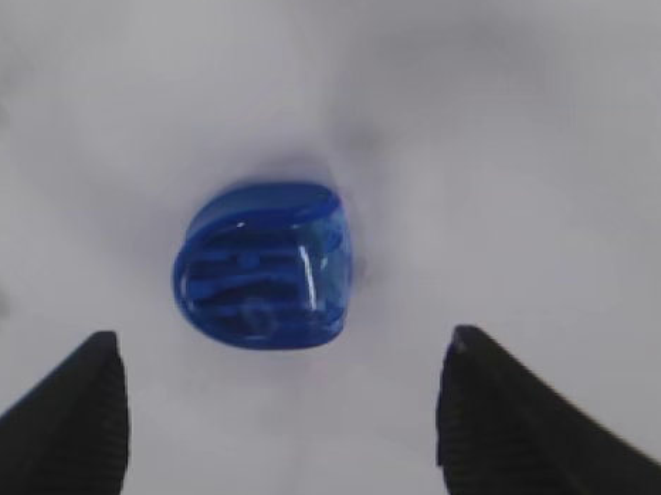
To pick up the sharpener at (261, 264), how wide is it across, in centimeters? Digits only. 4.0
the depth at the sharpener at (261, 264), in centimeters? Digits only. 15.6
